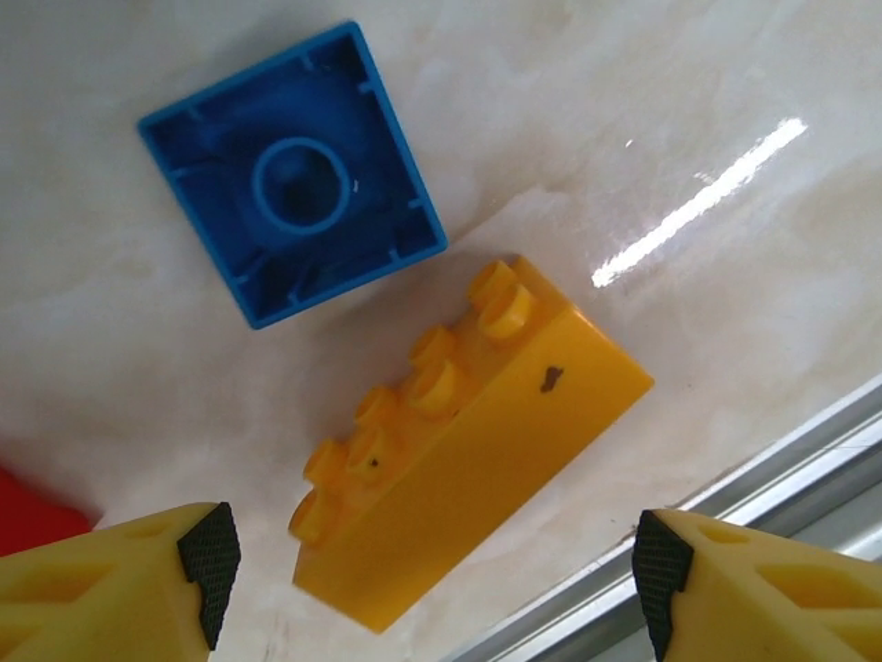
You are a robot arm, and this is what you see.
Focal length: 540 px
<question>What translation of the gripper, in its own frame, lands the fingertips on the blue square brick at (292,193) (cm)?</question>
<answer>left 2.3 cm / up 5.4 cm / forward 1.8 cm</answer>
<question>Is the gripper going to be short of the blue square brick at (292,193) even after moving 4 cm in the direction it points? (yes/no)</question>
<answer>no</answer>
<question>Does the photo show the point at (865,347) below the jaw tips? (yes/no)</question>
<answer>no</answer>
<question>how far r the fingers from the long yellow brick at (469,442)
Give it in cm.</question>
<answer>approx. 2.3 cm</answer>
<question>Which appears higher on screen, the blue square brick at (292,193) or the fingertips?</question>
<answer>the blue square brick at (292,193)</answer>
